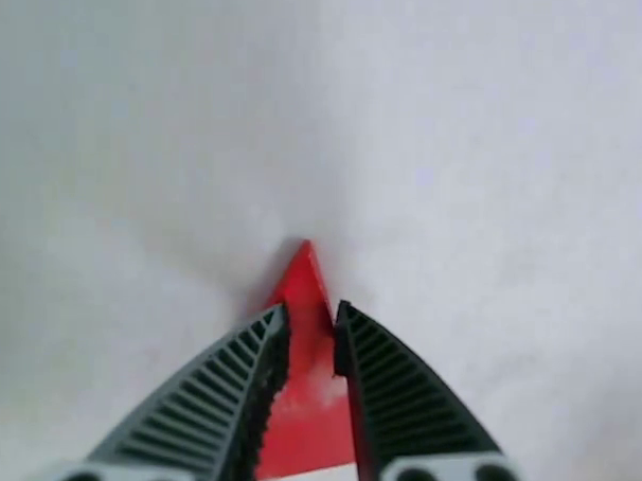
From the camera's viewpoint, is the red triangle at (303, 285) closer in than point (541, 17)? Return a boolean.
False
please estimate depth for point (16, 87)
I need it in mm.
Approximately 97mm
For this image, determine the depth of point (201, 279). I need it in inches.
Approximately 4.5in
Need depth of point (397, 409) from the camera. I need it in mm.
Approximately 90mm
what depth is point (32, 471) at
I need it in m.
Approximately 0.144m
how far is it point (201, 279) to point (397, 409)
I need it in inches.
Approximately 2.2in
